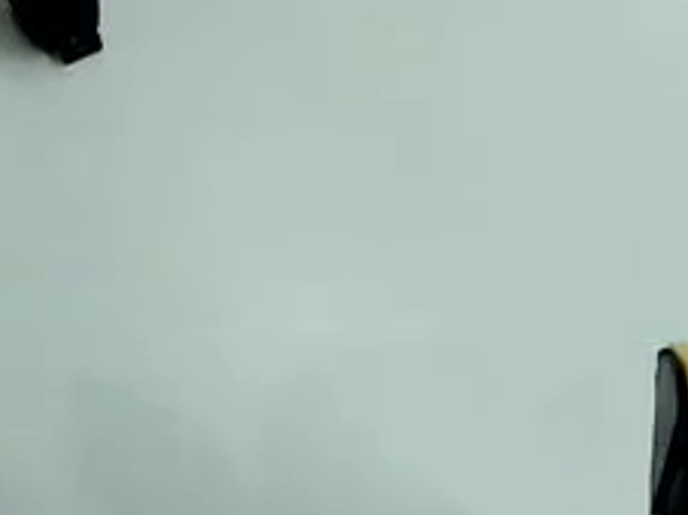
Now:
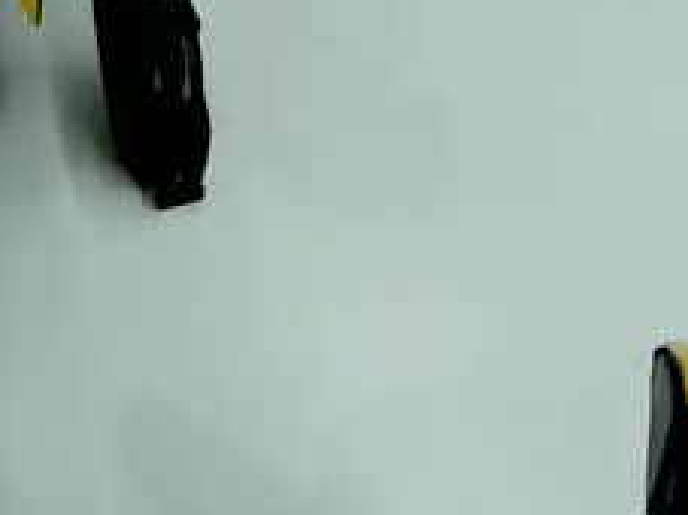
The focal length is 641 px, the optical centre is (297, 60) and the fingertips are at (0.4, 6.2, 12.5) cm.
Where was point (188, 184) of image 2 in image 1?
[86, 40]
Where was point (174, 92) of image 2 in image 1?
out of view
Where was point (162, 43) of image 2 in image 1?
out of view
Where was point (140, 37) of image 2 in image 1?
out of view
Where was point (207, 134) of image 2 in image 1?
out of view
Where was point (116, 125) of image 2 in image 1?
[15, 2]
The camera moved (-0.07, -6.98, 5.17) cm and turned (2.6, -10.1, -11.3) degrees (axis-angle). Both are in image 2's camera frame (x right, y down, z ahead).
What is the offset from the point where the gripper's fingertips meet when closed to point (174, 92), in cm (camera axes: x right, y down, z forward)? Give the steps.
Match in image 1: out of view, so can't triangulate
Depth by eye ≈ 27.7 cm
Right of the camera = (x - centre x) × depth / focal length = (174 - 297) × 27.7 / 641 = -5.3 cm
Down from the camera = (y - centre y) × depth / focal length = (92 - 60) × 27.7 / 641 = 1.4 cm
From the fingertips = (right, down, depth) - fingertips = (-5.3, 1.4, 27.7) - (0.4, 6.2, 12.5) = (-5.7, -4.8, 15.2) cm
Would closing now pinch that exact spot? no
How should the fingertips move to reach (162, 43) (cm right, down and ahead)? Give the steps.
Match in image 1: out of view, so can't triangulate
Depth by eye ≈ 27.5 cm
Right of the camera = (x - centre x) × depth / focal length = (162 - 297) × 27.5 / 641 = -5.8 cm
Down from the camera = (y - centre y) × depth / focal length = (43 - 60) × 27.5 / 641 = -0.7 cm
From the fingertips = (right, down, depth) - fingertips = (-5.8, -0.7, 27.5) - (0.4, 6.2, 12.5) = (-6.2, -6.9, 15.0) cm
Would closing now pinch that exact spot? no
